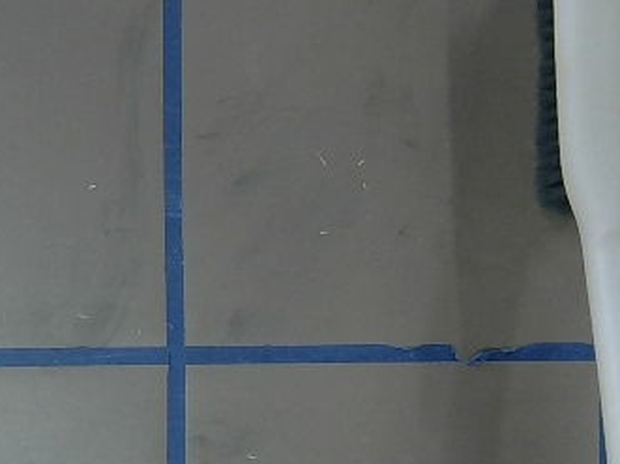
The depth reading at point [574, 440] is 485 mm.
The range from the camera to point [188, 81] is 471 mm.
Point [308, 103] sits 476 mm from the camera.
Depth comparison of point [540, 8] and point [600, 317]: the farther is point [540, 8].
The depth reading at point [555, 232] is 486 mm.
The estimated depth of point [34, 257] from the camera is 462 mm.
